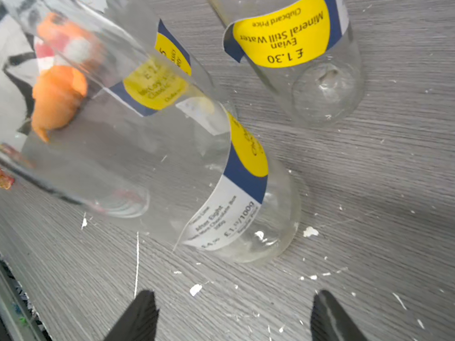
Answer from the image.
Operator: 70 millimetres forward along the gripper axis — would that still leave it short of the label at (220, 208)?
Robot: Nope.
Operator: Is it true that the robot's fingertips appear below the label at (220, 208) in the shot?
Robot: Yep.
